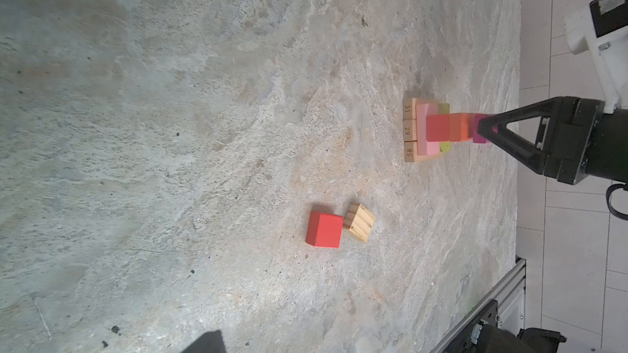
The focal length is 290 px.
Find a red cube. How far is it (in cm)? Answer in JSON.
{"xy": [324, 224], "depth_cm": 27.1}
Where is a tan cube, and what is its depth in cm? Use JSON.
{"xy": [358, 222], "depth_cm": 30.5}
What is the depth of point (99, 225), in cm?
17.0
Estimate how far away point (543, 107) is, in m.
0.282
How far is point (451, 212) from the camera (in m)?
0.476
